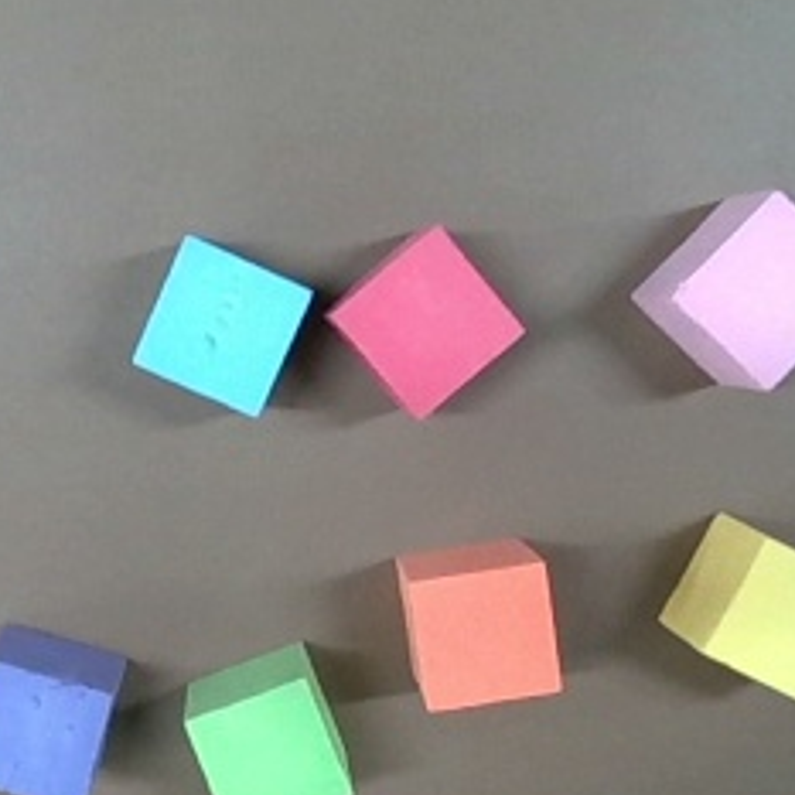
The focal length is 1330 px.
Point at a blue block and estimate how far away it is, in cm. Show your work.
Position in the image: (223, 319)
Opposite edges: (193, 392), (250, 264)
Span in pixels = √((250 - 193)² + (392 - 264)²) = 140 px
Physical span ≈ 5.9 cm
Distance = focal length · physical span / span in pixels = 1330 · 5.9 / 140 = 56.1 cm
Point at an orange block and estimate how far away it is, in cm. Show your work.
Position in the image: (475, 602)
Opposite edges: (468, 548), (492, 700)
Span in pixels = √((492 - 468)² + (700 - 548)²) = 154 px
Physical span ≈ 6.8 cm
Distance = focal length · physical span / span in pixels = 1330 · 6.8 / 154 = 58.7 cm
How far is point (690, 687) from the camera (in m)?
0.647
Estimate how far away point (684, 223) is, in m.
0.614
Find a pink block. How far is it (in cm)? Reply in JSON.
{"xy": [755, 284], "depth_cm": 55.9}
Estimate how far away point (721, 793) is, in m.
0.654
